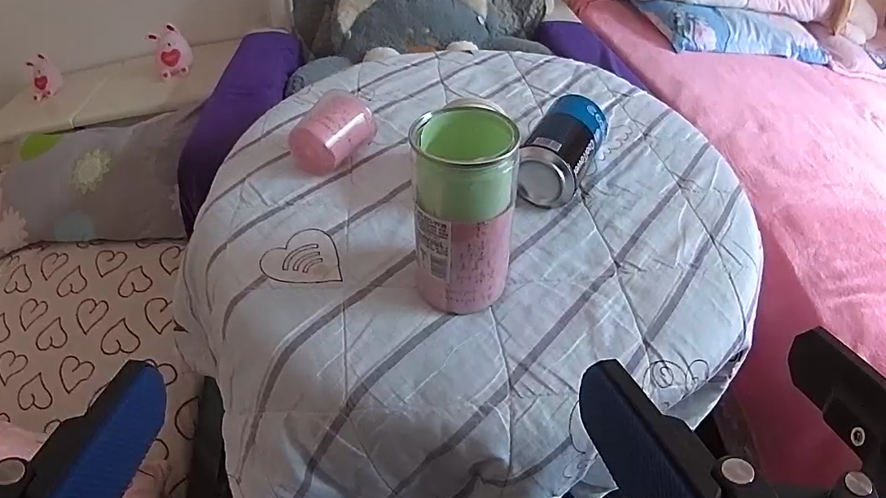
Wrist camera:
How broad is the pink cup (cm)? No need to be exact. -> 6 centimeters
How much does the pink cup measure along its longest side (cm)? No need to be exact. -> 9 centimeters
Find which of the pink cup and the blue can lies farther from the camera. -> The pink cup
